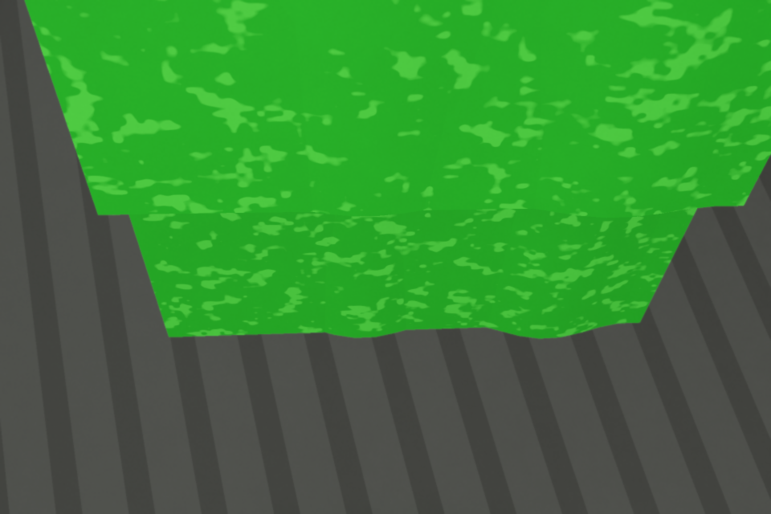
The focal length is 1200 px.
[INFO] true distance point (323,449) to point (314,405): 2.3 cm
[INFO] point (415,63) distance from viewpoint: 25.2 cm
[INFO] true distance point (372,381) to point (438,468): 5.4 cm
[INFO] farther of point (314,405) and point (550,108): Point (314,405)
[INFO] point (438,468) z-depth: 56.2 cm
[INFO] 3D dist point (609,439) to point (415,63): 35.8 cm
